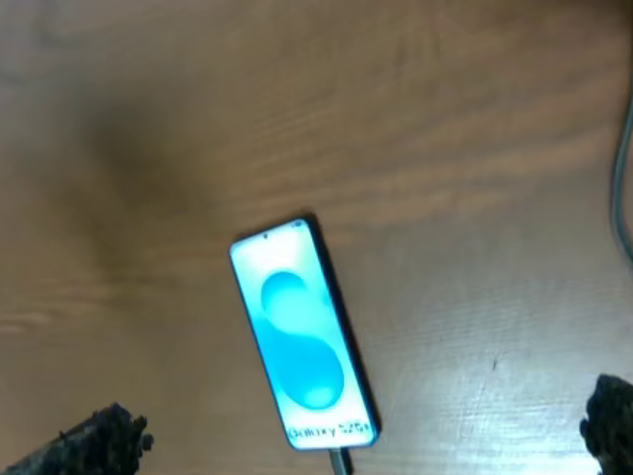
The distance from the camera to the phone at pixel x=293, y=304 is 32.4 centimetres.
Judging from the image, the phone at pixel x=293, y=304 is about 15.8 centimetres long.
